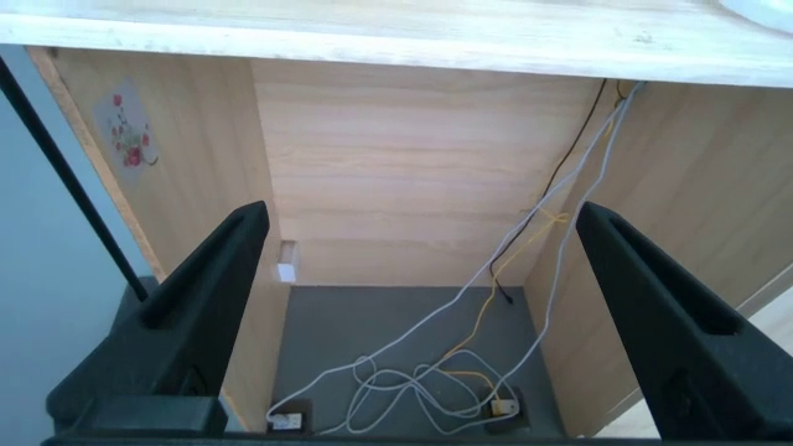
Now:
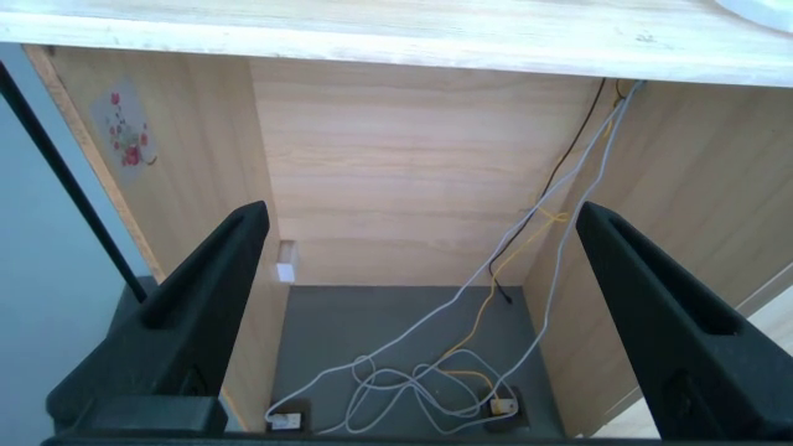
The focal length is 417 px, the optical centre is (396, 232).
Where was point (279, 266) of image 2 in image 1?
[280, 267]
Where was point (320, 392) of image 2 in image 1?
[321, 392]
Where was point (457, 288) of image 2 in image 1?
[458, 288]
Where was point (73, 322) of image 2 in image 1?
[76, 322]
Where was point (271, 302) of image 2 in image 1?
[272, 303]
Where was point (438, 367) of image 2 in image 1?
[438, 367]
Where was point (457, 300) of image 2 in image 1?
[458, 300]
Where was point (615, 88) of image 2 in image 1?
[615, 89]
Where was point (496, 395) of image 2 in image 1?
[497, 396]
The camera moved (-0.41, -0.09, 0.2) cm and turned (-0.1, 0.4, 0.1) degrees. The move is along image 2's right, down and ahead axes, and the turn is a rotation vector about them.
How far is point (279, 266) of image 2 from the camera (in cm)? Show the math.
Same point in image 1: (280, 267)
Lens distortion: small
With the camera's turn undone = (280, 267) rotated by (0.1, -0.4, -0.1) degrees = (277, 267)
Shift in x = 277 - 279 = -2 px, too small to triangulate
Depth ≈ 103.2 cm
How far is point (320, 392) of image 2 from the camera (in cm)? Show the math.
Same point in image 1: (321, 392)
Lens distortion: small
With the camera's turn undone = (321, 392) rotated by (0.1, -0.4, -0.1) degrees = (318, 392)
Shift in x = 318 - 320 = -2 px, too small to triangulate
Depth ≈ 104.2 cm
